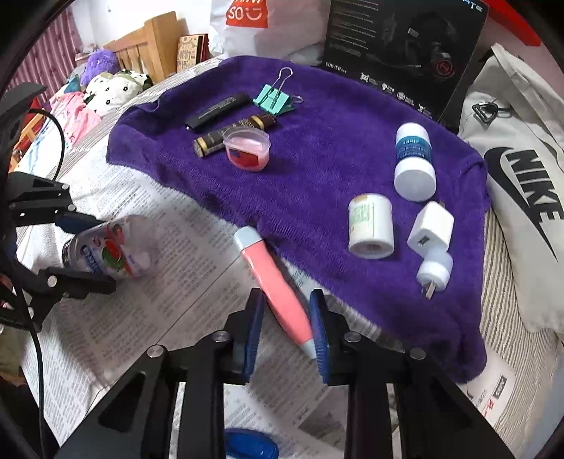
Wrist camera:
### What gripper opening do I need for the pink pen seen at 286,308 in millimeters? Digits only.
14

### closest to cam between the bottle seen at 118,249 and the purple towel seen at 331,150?
bottle

### need distance the green binder clip seen at 273,101 to the pink pen seen at 286,308
Measure in millimeters. Digits only.
197

